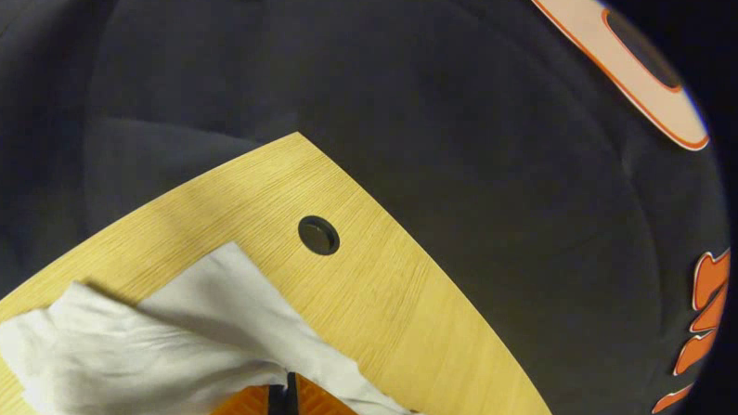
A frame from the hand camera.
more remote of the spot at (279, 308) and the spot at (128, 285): The spot at (279, 308)
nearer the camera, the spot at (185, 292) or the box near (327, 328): No box in this image
